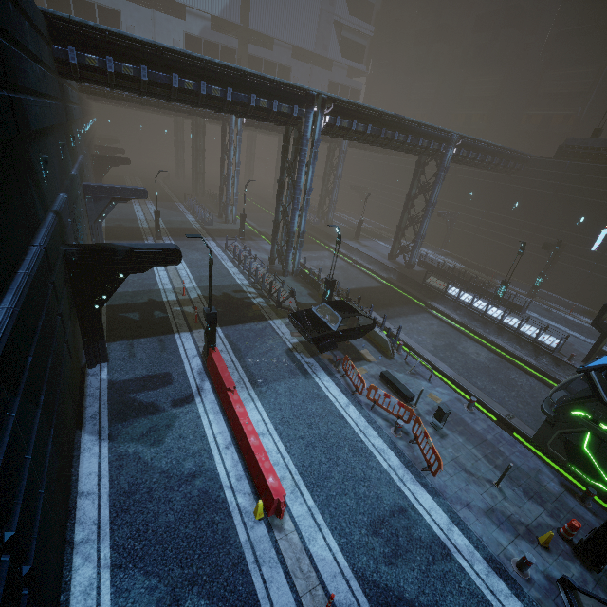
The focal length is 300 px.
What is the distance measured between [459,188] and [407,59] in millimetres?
35159

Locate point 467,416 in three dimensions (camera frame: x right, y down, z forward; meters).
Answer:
(7.04, 4.88, 13.05)

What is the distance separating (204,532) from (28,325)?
20.9ft

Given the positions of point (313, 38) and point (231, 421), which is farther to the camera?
point (313, 38)

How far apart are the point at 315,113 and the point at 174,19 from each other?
40.9m

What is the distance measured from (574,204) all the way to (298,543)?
36.9 m

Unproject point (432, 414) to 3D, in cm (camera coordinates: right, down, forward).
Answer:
(547, 471, 1282)

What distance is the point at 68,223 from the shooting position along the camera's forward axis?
11992 millimetres

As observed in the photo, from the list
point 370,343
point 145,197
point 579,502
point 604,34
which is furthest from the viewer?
point 604,34

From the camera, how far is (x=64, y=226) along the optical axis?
34.5 ft

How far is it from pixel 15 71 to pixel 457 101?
63127 mm

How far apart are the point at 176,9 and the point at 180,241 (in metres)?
39.4

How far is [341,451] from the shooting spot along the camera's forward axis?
34.5 ft

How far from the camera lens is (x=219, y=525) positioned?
7945 mm

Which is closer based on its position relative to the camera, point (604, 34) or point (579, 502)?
point (579, 502)

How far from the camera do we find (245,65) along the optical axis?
5022cm

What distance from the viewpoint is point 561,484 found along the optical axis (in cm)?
1078

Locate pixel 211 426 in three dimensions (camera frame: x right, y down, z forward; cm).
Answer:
(-319, 429, 1059)

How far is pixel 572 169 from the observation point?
28.8 meters

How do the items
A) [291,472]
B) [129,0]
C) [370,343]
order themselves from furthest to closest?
[129,0] → [370,343] → [291,472]

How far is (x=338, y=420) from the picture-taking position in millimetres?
11727

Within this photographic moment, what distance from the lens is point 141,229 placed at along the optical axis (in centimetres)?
2833

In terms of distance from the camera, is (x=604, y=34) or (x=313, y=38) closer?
(x=604, y=34)
